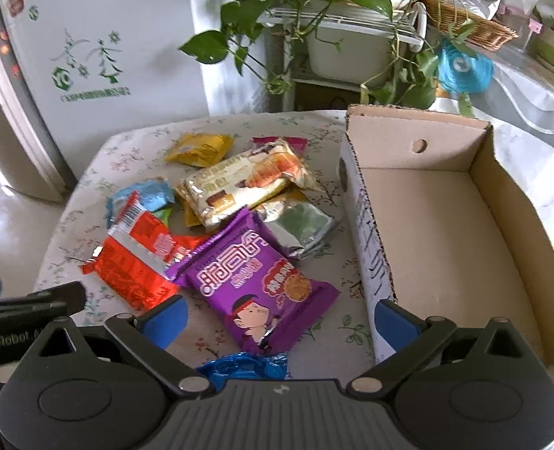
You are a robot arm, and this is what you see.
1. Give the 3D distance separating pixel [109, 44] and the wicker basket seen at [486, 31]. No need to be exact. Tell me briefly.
It's about 63 cm.
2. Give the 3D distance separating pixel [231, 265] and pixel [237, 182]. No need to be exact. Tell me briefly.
It's about 8 cm.
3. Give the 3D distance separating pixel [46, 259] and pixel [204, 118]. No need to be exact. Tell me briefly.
It's about 31 cm.
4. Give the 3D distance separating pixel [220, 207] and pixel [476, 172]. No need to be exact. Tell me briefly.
It's about 31 cm.
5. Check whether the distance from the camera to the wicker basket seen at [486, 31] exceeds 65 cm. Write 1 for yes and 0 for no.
0
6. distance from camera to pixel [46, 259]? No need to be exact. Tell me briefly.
Depth: 27 cm.
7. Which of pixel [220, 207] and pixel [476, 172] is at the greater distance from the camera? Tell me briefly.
Probably pixel [476, 172].
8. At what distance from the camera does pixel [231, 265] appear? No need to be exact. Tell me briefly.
Around 23 cm.
